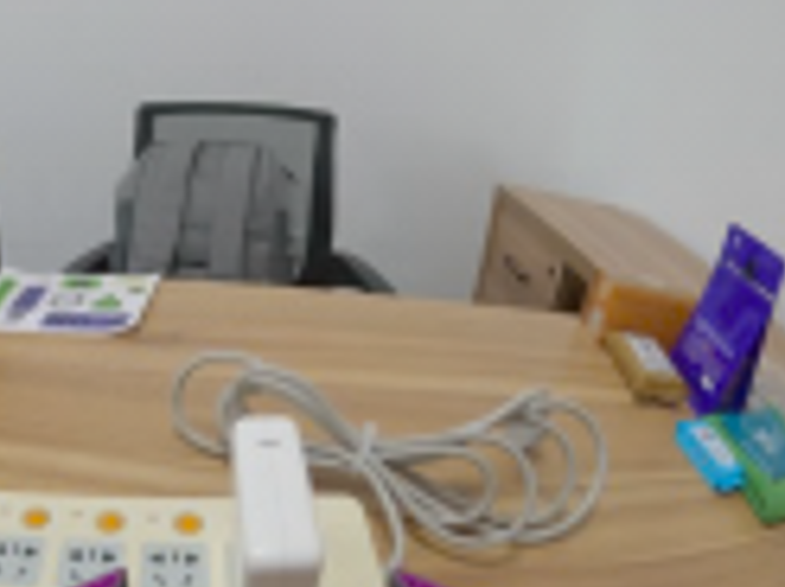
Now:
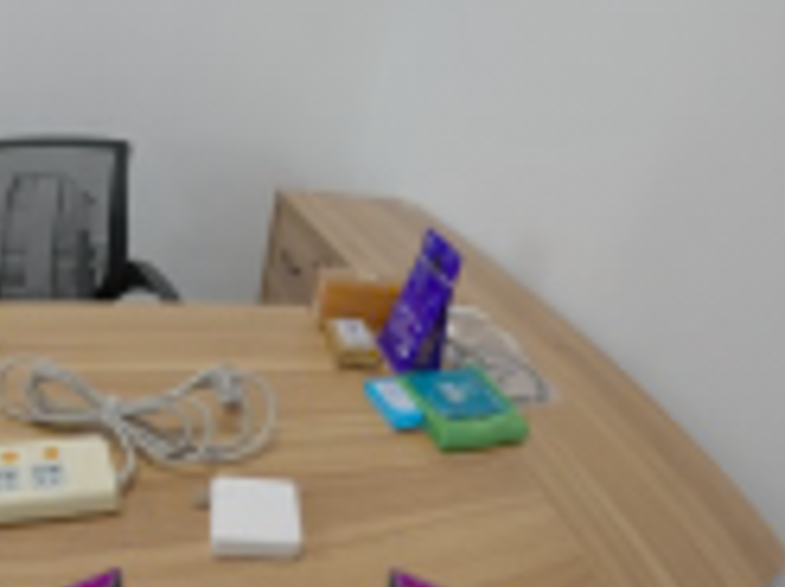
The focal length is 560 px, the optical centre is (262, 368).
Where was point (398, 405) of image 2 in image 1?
[719, 457]
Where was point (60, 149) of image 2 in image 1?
[252, 117]
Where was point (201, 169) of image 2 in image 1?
[404, 159]
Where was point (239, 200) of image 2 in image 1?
[445, 198]
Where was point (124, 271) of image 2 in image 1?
[326, 262]
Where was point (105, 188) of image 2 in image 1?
[308, 163]
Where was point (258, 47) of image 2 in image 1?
[463, 28]
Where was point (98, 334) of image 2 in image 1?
[321, 331]
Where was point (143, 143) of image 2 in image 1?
[340, 127]
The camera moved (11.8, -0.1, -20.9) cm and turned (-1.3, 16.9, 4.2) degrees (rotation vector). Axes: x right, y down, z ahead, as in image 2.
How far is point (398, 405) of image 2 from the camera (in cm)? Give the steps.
Same point in image 1: (719, 457)
Lens distortion: too large to triangulate
Depth ≈ 67.1 cm
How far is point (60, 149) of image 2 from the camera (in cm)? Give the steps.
Same point in image 1: (252, 117)
Lens distortion: too large to triangulate
Depth ≈ 120.8 cm
